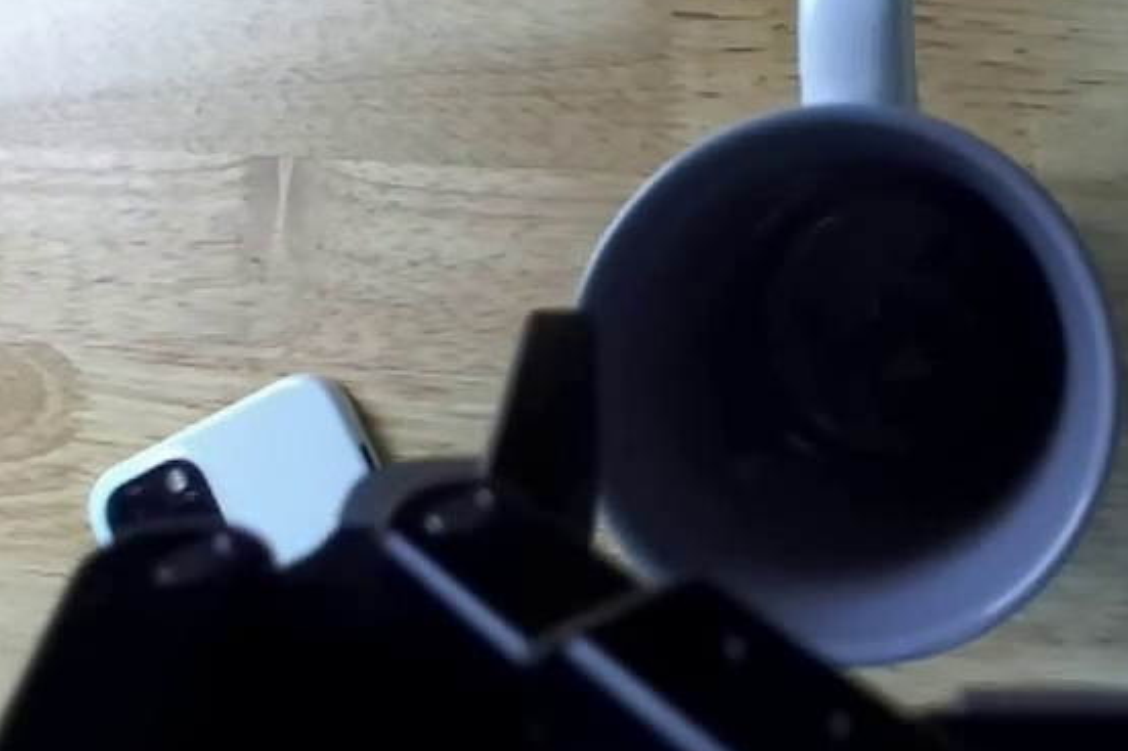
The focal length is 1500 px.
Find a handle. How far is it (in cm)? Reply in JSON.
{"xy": [858, 68], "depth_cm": 24.3}
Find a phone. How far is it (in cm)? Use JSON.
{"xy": [258, 473], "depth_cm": 37.1}
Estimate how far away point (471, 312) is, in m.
0.370
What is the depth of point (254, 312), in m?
0.381
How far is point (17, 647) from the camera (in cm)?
39.3
